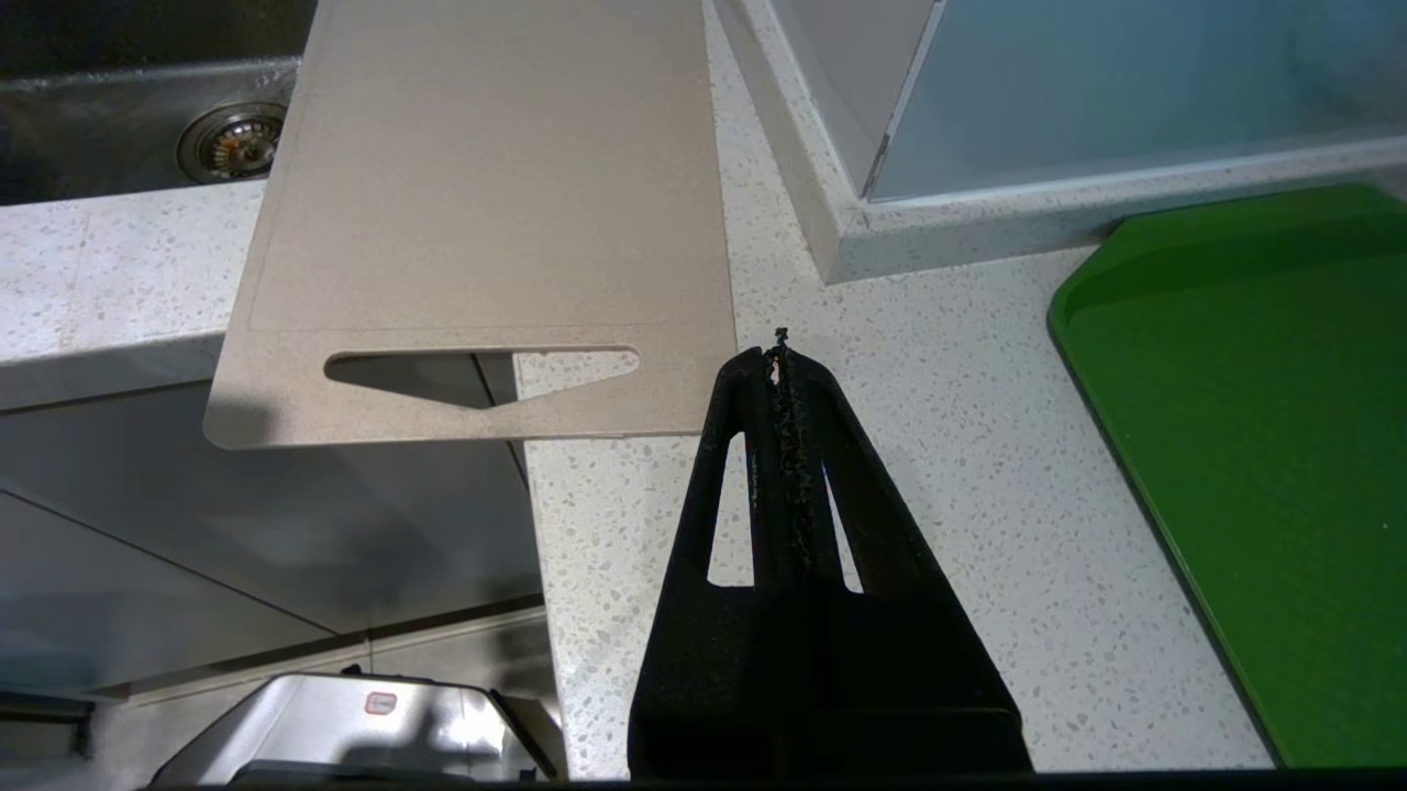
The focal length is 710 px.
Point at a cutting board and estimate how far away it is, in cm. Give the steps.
Pixel: (495, 209)
Edges: (257, 224), (723, 224)
Span in the image = 723 - 257 = 466 px
Actual span: about 24.9 cm
Depth = focal length * actual span / span in the image = 710 * 24.9 / 466 = 37.9 cm
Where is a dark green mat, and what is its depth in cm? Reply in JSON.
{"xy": [1264, 439], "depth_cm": 35.1}
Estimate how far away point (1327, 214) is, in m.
0.403
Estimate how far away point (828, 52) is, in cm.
36.3
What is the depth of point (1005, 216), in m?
0.372
